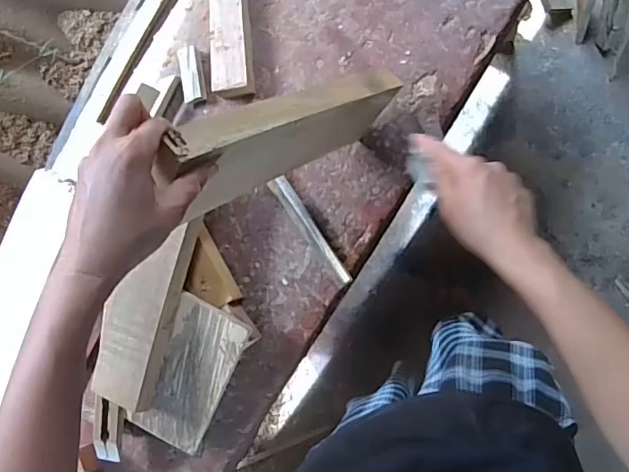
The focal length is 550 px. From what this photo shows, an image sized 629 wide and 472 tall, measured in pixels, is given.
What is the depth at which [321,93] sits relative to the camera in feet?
1.698

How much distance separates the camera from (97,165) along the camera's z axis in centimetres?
34.0

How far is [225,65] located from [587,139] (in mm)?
918

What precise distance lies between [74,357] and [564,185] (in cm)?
118.5

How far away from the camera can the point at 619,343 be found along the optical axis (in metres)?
0.352

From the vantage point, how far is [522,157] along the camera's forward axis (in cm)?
124.6

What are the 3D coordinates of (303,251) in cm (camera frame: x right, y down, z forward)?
(-1.5, 2.0, 70.7)

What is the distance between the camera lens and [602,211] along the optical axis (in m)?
1.192

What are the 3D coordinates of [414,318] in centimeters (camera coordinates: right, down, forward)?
(25.7, 21.1, 138.9)

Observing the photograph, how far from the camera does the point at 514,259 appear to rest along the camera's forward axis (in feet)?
1.380

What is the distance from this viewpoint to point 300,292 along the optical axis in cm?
70.7

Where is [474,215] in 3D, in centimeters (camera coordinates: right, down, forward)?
(13.6, -1.8, 45.2)

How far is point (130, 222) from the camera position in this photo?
33.6 centimetres

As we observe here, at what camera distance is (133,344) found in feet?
2.107
